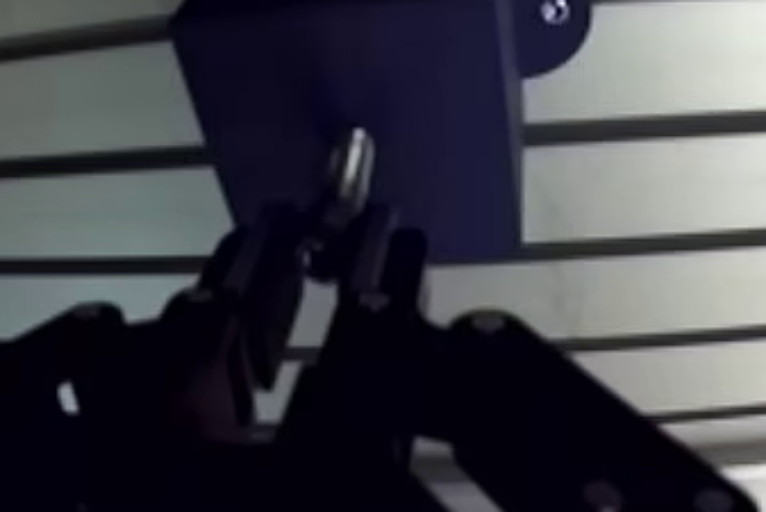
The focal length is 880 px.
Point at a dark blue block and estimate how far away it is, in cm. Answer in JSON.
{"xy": [342, 21], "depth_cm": 18.3}
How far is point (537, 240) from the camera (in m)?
0.31
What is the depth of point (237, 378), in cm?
13.2
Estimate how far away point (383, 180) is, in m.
0.21
